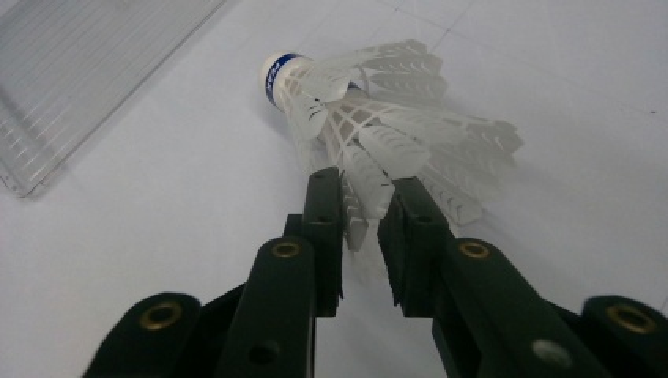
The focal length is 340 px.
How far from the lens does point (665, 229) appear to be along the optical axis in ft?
0.382

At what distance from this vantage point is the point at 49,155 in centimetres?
19.0

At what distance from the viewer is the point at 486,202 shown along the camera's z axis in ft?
0.386

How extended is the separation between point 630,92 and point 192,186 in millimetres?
191

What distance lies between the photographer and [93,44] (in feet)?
0.705

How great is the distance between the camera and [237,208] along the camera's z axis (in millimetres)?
154

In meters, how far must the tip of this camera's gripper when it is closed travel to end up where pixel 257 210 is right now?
0.058

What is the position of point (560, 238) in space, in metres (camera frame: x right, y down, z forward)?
(0.081, 0.018, 0.122)

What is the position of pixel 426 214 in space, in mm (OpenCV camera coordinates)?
(21, 6, 79)

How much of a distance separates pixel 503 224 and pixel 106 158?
0.638 ft

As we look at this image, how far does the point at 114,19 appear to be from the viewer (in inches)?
8.62

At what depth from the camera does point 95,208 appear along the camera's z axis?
0.563 ft

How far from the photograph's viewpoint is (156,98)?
188 millimetres

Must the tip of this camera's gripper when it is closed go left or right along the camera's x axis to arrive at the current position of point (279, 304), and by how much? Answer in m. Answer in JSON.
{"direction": "left", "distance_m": 0.018}

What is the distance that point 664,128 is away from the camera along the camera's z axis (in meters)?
0.127

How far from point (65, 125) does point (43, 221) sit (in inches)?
2.25

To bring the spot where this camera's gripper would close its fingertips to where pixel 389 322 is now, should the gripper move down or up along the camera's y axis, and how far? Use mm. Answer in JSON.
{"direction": "down", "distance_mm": 42}

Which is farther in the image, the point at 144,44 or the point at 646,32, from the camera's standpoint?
the point at 144,44

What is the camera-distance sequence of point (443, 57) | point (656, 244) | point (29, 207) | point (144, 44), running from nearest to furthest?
point (656, 244) < point (443, 57) < point (29, 207) < point (144, 44)

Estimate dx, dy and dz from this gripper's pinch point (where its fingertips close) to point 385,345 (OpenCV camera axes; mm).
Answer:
(10, 50, 10)

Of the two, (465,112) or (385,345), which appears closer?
(385,345)

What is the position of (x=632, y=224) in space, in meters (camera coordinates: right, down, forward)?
(0.104, 0.012, 0.119)

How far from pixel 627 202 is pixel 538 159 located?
32 mm

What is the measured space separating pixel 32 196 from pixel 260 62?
143 mm

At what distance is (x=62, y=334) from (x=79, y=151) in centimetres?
9.4

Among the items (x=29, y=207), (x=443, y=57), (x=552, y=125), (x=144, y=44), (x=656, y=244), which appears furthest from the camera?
(x=144, y=44)
